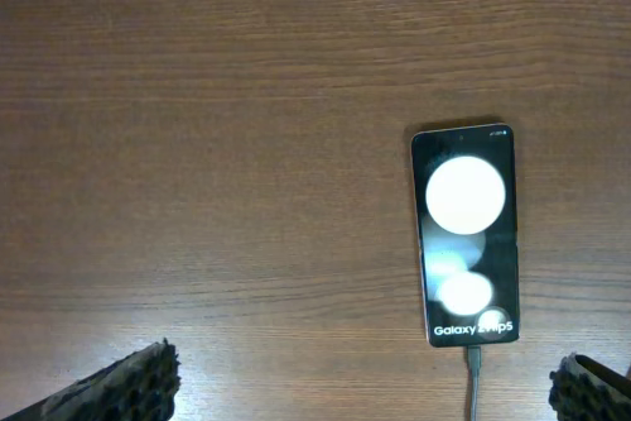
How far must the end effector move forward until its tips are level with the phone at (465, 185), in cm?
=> 21 cm
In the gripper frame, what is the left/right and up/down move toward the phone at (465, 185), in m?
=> right 0.06 m, then down 0.03 m
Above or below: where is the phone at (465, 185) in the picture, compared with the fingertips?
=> above
